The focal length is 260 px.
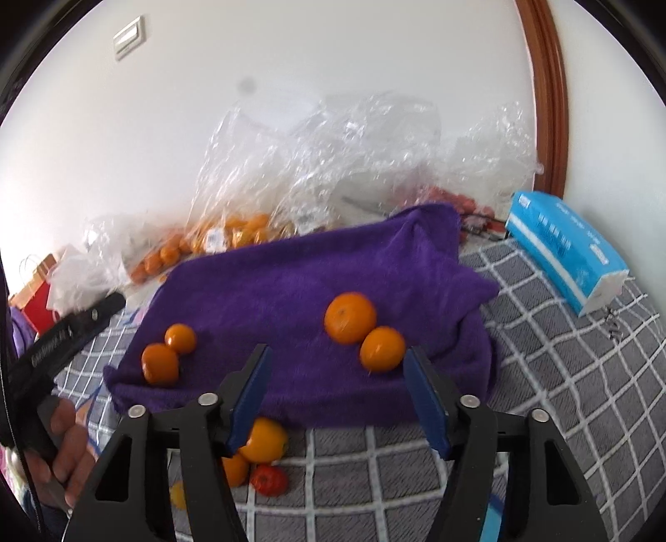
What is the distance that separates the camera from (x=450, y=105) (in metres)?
0.333

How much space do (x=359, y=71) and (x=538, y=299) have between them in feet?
1.337

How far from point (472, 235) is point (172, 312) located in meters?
0.382

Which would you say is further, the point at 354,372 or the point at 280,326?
the point at 280,326

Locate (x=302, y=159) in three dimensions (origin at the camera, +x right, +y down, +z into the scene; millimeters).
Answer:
(-49, -174, 327)

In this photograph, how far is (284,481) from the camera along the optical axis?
0.124 metres

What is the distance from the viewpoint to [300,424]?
156 millimetres

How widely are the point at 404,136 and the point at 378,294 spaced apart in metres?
0.173

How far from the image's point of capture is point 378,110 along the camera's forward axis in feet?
0.663

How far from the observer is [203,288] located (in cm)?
29.8

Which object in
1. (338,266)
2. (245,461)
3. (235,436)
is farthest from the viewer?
(338,266)

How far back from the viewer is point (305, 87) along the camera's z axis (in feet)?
1.064

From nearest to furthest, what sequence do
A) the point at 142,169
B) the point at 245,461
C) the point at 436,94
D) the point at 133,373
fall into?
1. the point at 245,461
2. the point at 133,373
3. the point at 436,94
4. the point at 142,169

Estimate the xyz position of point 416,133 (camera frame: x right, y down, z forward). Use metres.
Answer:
(0.084, -0.162, 0.232)

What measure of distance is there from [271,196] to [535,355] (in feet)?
1.280

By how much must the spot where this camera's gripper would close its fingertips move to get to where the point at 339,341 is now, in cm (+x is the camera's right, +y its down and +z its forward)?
(0.1, 0.9, 7.4)

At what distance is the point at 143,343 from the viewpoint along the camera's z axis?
214 millimetres

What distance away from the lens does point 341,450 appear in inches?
5.77

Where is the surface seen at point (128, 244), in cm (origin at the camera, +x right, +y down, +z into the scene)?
(-36.1, -6.9, 33.0)

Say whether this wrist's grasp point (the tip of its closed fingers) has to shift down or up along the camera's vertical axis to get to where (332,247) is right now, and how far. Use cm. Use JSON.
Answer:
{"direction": "up", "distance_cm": 8.1}

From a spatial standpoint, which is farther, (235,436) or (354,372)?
(354,372)

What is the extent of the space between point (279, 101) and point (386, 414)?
0.447m

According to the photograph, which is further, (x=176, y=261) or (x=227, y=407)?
(x=176, y=261)

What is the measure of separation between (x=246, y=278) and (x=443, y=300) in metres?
0.230

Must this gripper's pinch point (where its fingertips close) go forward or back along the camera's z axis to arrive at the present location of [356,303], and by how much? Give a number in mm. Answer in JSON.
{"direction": "forward", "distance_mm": 71}

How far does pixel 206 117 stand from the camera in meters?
0.341

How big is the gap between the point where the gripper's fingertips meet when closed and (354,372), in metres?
0.068
